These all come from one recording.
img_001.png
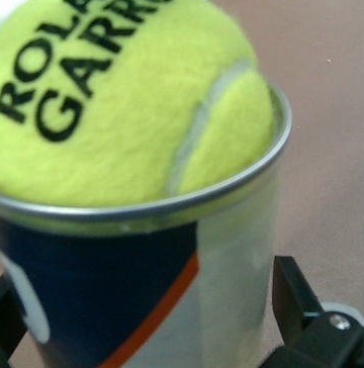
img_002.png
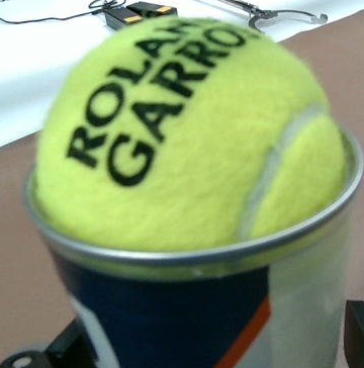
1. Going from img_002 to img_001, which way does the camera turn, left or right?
Right
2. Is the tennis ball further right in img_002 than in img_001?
Yes
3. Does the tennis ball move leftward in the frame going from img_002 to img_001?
Yes
